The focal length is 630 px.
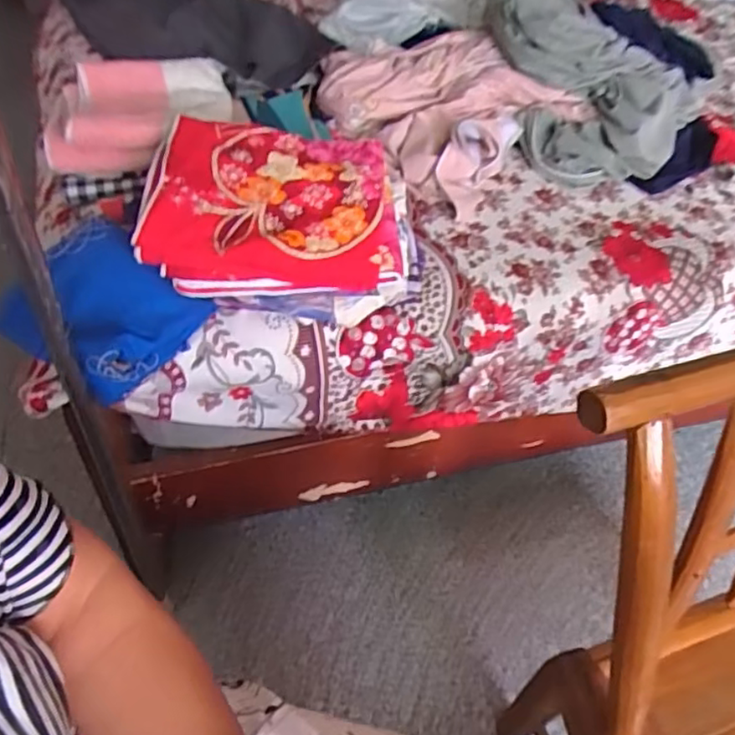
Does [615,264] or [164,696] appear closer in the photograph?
[164,696]

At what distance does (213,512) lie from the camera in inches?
31.32

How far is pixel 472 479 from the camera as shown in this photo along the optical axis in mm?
1073

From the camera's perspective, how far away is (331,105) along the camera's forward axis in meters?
0.80

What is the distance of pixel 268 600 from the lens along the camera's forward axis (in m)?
0.92

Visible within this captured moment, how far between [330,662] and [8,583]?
67.4 cm

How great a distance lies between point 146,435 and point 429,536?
47.8 centimetres

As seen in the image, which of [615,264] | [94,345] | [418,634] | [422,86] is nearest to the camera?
[94,345]

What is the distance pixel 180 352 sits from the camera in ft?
1.90

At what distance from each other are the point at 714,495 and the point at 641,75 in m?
0.58

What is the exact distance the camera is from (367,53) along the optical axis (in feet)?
2.69

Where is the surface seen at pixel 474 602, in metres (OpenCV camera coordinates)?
(0.159, 0.349, 0.943)

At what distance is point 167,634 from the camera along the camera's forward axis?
36.5 cm

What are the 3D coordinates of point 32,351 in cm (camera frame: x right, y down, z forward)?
(-29.0, -1.4, 54.9)

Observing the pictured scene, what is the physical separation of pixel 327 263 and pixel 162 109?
0.25 meters

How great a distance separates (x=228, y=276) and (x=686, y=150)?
26.10 inches

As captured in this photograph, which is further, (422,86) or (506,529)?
(506,529)

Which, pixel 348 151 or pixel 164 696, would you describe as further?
pixel 348 151

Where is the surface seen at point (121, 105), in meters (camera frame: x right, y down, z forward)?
(-0.246, -0.262, 0.636)

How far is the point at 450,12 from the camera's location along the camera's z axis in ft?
3.08

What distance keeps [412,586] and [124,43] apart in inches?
34.06

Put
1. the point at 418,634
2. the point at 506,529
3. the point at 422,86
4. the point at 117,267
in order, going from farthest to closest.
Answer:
1. the point at 506,529
2. the point at 418,634
3. the point at 422,86
4. the point at 117,267

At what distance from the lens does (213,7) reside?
0.94m
